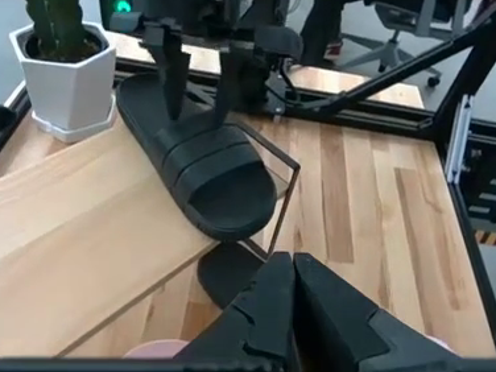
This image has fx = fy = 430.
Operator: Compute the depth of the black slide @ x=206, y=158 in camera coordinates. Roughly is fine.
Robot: 42 centimetres.
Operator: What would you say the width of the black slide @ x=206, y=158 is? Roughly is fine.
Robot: 9 centimetres.
